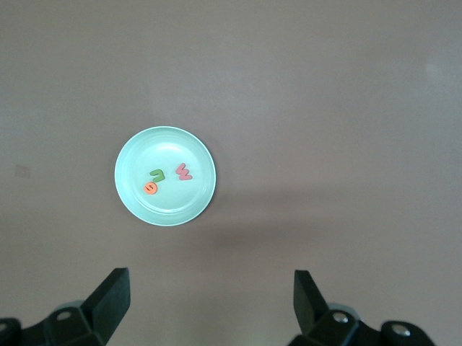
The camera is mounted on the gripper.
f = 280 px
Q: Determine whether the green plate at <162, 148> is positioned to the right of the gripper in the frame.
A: no
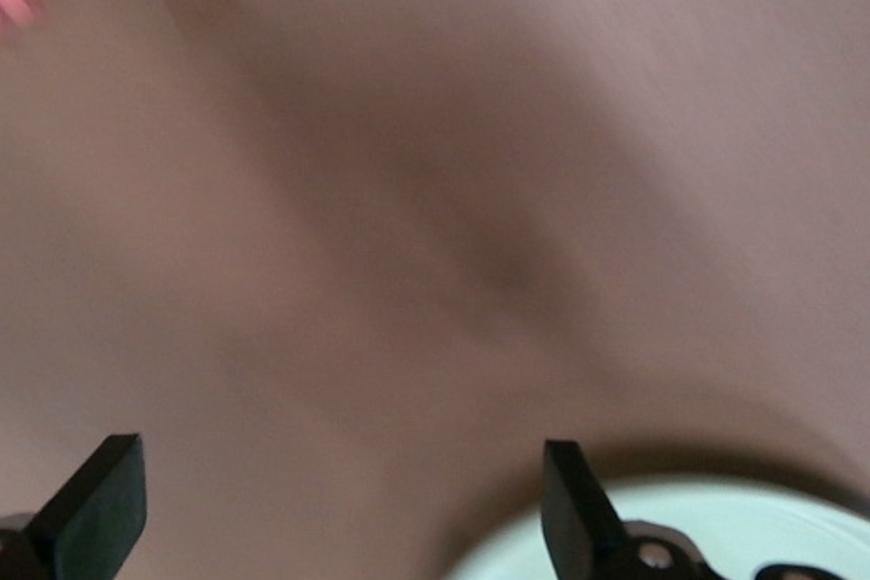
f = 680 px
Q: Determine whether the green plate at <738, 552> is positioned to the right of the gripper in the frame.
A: yes
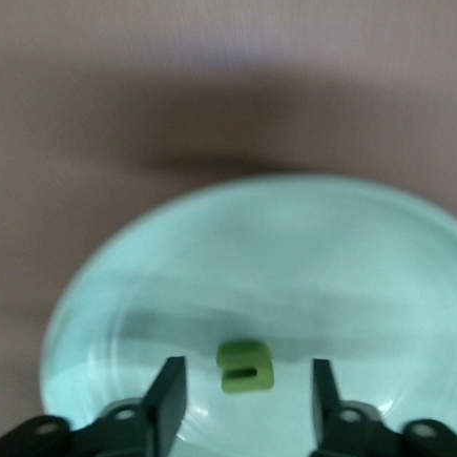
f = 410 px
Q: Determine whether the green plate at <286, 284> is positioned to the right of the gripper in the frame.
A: yes
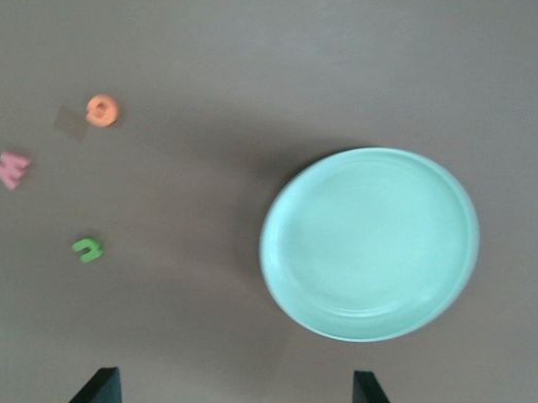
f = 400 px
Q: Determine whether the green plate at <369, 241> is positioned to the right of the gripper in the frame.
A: yes
